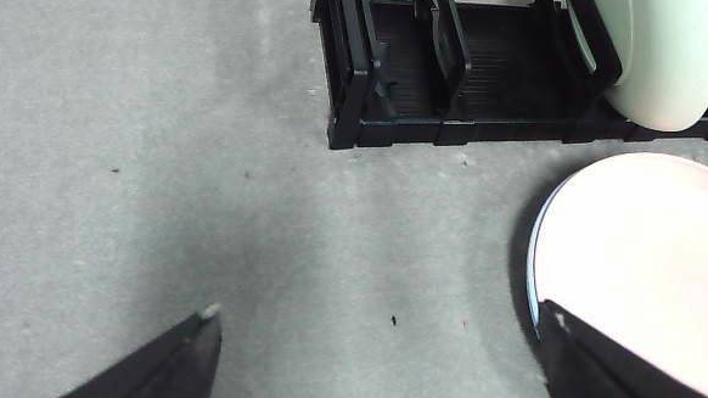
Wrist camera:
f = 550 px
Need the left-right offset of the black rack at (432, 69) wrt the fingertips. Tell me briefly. I'd say 3.6 centimeters right.
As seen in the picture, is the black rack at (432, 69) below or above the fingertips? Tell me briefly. In the picture, the black rack at (432, 69) is above the fingertips.
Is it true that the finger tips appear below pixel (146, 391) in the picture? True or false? False.
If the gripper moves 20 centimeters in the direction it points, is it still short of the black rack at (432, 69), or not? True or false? True.
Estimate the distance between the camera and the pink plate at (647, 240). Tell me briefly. I'd estimate 38.3 centimeters.
